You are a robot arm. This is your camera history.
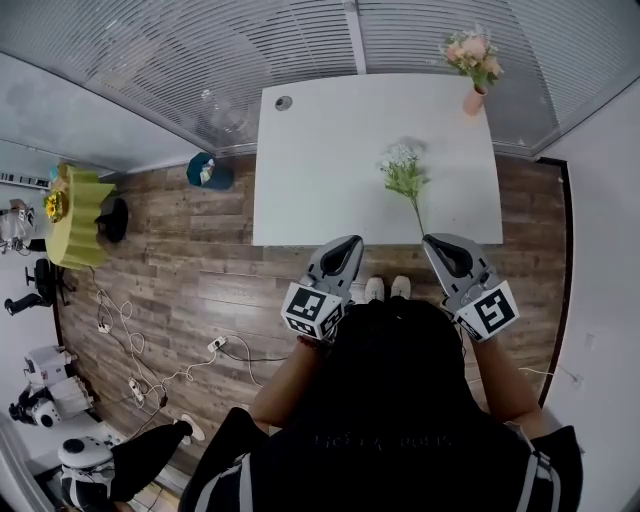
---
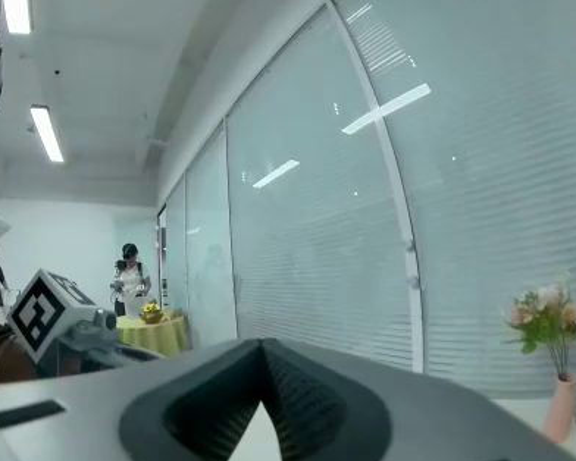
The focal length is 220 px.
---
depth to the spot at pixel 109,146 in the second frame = 2.89 m
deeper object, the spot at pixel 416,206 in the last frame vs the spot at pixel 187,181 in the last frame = the spot at pixel 187,181 in the last frame
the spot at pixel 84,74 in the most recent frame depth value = 1.58 m
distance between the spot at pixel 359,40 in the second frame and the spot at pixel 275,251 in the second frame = 1.02 m
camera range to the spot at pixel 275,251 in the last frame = 1.10 m
